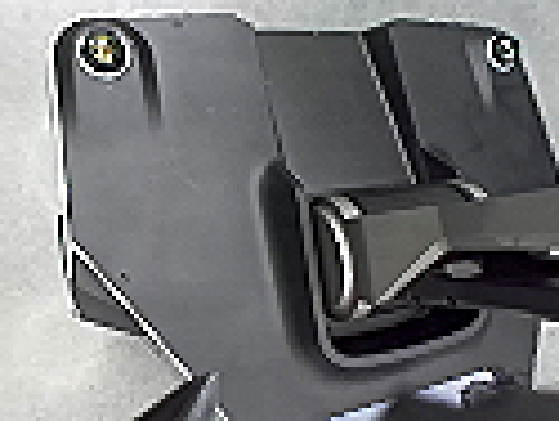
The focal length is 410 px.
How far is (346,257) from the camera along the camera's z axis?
1.209ft

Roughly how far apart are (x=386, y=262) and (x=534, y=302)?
114 mm

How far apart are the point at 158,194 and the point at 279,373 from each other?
0.216 m

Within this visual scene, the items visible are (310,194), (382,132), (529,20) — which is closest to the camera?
(310,194)

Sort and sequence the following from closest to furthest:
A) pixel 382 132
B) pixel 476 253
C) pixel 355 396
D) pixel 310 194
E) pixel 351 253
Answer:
pixel 476 253 < pixel 351 253 < pixel 355 396 < pixel 310 194 < pixel 382 132

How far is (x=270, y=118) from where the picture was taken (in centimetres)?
46.8

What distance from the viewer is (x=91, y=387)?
66.0 centimetres

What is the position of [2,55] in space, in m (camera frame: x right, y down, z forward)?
(-0.460, -0.256, 0.665)

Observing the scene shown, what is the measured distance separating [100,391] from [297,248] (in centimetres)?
48.1

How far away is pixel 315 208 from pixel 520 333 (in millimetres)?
340

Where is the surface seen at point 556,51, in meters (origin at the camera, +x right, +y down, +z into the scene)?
(0.732, -0.420, 1.083)

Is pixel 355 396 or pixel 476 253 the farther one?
pixel 355 396

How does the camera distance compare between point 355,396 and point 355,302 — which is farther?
point 355,396

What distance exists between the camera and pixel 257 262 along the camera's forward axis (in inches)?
16.47

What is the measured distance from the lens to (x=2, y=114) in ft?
2.149

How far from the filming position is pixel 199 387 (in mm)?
109

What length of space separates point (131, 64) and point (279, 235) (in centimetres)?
24.1

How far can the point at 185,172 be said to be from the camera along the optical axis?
424 millimetres

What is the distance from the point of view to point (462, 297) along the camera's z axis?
303 millimetres

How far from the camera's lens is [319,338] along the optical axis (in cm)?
39.7

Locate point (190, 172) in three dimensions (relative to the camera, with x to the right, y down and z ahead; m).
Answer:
(-0.094, -0.040, 0.426)

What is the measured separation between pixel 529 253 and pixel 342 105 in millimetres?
323

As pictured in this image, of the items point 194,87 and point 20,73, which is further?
point 20,73
